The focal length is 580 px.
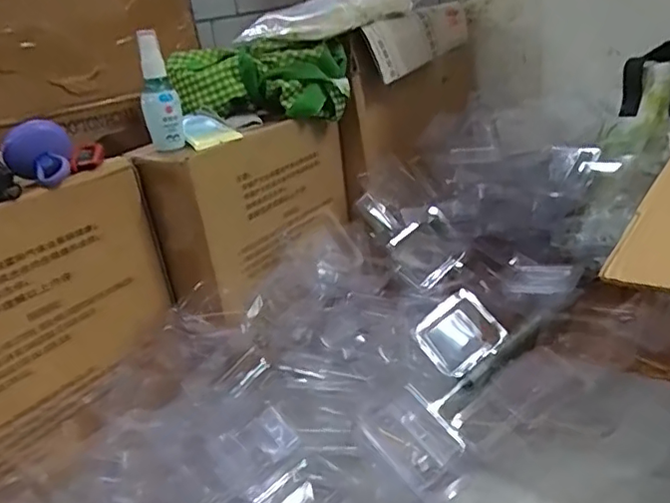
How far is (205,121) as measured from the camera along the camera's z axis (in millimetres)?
672

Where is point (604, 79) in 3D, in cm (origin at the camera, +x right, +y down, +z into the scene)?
(41.8, -26.7, 89.8)

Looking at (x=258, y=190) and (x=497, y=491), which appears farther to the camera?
(x=258, y=190)

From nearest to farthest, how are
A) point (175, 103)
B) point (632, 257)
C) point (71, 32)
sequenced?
point (632, 257), point (175, 103), point (71, 32)

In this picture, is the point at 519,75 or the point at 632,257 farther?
the point at 519,75

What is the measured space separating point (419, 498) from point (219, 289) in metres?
0.299

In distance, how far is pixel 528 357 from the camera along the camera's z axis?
615 mm

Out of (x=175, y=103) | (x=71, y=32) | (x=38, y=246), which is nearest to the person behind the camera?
(x=38, y=246)

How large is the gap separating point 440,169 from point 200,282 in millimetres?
376

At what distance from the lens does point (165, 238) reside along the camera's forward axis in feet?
2.153

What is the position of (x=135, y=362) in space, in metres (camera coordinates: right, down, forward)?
(-0.215, 0.120, 0.623)

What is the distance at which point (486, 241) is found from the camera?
2.758 ft

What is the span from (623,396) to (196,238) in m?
0.464

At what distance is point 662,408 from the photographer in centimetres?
54.6

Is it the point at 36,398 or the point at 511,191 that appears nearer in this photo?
the point at 36,398

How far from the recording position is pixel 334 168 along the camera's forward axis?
0.797 meters

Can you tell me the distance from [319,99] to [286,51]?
7.1 centimetres

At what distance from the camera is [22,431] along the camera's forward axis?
0.532m

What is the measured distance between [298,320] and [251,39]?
0.363 m

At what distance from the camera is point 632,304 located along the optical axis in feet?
2.330

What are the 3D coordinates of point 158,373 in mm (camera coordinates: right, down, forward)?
(-196, 135, 641)

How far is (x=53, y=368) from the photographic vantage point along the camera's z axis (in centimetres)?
55.2

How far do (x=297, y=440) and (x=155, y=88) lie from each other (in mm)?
386
